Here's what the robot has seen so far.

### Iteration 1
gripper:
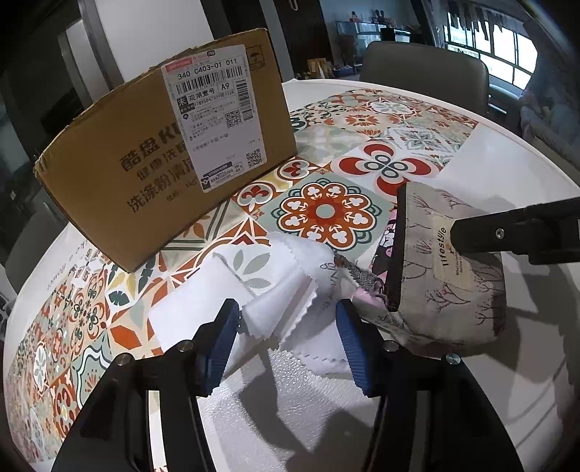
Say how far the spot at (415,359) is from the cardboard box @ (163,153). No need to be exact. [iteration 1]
207 millimetres

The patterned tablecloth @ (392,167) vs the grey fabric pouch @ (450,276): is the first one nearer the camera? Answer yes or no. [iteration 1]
No


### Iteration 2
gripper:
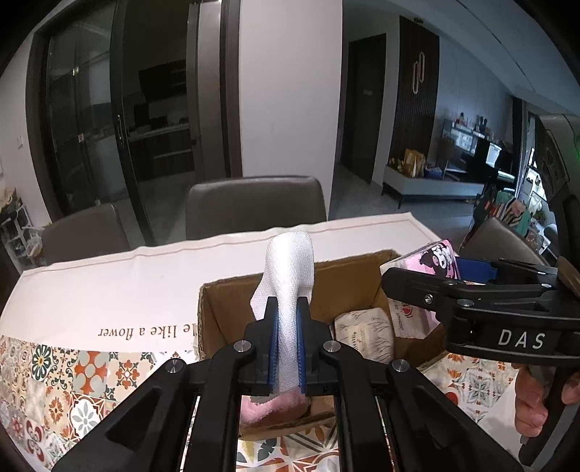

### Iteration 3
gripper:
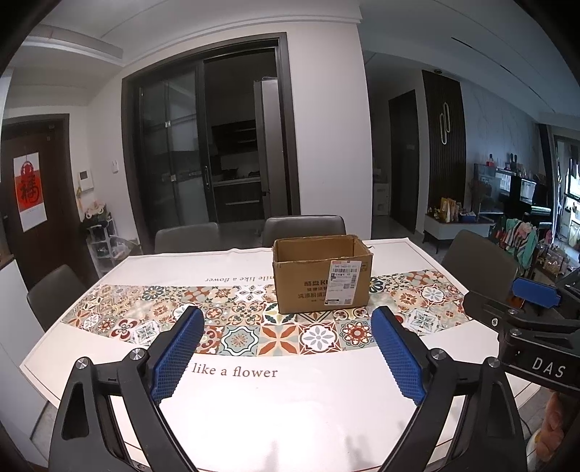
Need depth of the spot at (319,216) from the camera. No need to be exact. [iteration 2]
593 millimetres

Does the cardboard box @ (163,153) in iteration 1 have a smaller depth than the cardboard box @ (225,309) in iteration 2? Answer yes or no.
Yes

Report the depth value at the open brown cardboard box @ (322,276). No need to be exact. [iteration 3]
507 millimetres

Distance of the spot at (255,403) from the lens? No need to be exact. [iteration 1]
101 millimetres

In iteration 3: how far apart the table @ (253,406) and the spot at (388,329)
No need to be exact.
346 millimetres

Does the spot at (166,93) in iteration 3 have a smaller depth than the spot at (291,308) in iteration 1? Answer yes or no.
No

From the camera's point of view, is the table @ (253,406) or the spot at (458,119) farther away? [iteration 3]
The spot at (458,119)

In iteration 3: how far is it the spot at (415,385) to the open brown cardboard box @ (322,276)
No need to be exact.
446 millimetres

